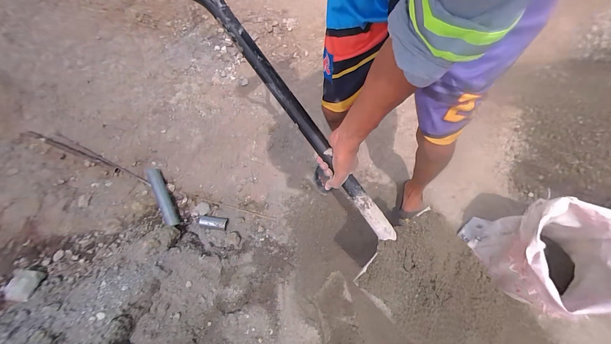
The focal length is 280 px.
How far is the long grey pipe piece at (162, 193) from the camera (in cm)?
110.7
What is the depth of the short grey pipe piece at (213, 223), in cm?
108.6
